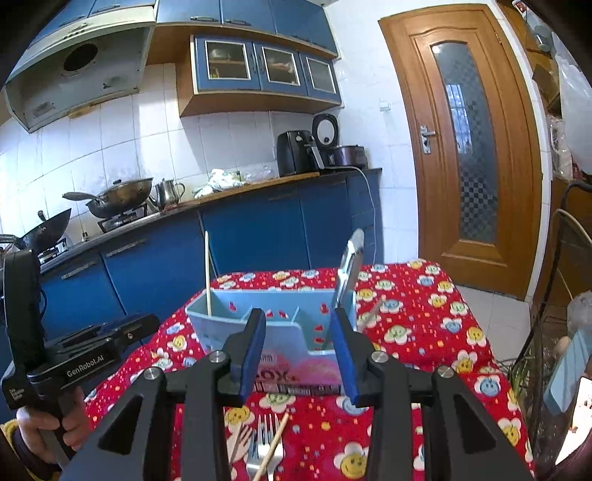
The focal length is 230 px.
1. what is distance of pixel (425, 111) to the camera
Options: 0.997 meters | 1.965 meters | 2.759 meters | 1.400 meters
0.997 meters
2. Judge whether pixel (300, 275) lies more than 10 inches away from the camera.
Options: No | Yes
Yes
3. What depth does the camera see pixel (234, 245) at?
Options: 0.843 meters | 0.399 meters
0.843 meters
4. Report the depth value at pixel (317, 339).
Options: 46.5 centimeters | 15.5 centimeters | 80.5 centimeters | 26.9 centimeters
26.9 centimeters
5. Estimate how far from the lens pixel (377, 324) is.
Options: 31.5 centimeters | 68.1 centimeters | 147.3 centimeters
31.5 centimeters
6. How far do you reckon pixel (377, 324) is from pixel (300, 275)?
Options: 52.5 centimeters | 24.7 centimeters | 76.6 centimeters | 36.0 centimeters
24.7 centimeters
